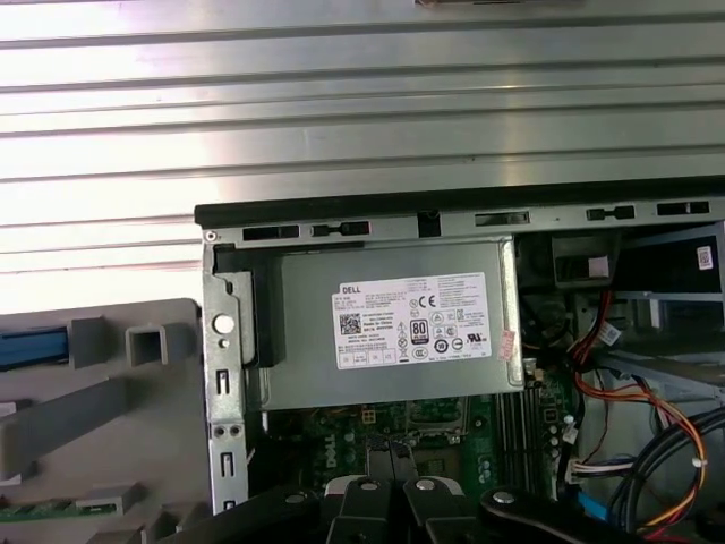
<question>quick q: pixel (95,62) under 0.5 m from the cam?</question>
<answer>Yes.</answer>
<question>what is distance of the power supply box seen at (391,323) to the camera
(Unit: m)</question>
<answer>0.223</answer>
<question>What distance separates pixel (80,306) from the camera? (Unit: m)</question>
<answer>0.374</answer>
<question>How much is the distance from the power supply box seen at (391,323) to the green motherboard seen at (442,424)? (Unit: m)</question>
<answer>0.172</answer>
<question>Looking at this photo, what's the depth of the green motherboard seen at (442,424)? (Unit: m)</question>
<answer>0.357</answer>
<question>Pixel (508,168) is how far from the camera? (Unit: m)</question>
<answer>0.387</answer>
